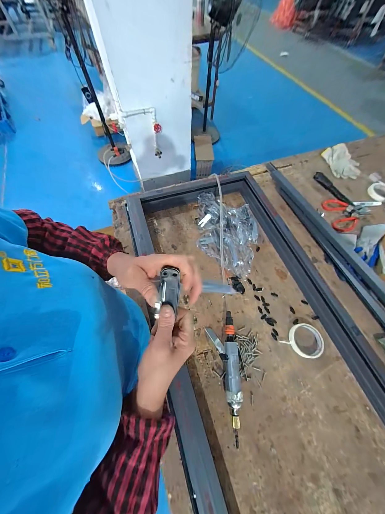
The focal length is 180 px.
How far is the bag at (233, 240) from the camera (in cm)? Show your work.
Edge pixels: (244, 204), (244, 278)
Real span across the line of sight ≈ 28.2 cm
Span in pixels = 278 - 204 = 74 px
Distance = focal length × real span / span in pixels = 180 × 28.2 / 74 = 68.6 cm
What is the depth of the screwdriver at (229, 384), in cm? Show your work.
Edge pixels: (211, 329), (238, 448)
Real span across the line of sight ≈ 32.5 cm
Span in pixels = √((238 - 211)² + (448 - 329)²) = 122 px
Distance = focal length × real span / span in pixels = 180 × 32.5 / 122 = 48.0 cm
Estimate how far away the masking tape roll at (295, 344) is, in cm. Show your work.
Edge pixels: (289, 329), (323, 352)
Real span across the line of sight ≈ 11.9 cm
Span in pixels = √((323 - 289)² + (352 - 329)²) = 41 px
Distance = focal length × real span / span in pixels = 180 × 11.9 / 41 = 52.2 cm
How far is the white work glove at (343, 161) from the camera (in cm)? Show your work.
Edge pixels: (330, 147), (354, 179)
Real span across the line of sight ≈ 20.0 cm
Span in pixels = √((354 - 330)² + (179 - 147)²) = 40 px
Distance = focal length × real span / span in pixels = 180 × 20.0 / 40 = 90.0 cm
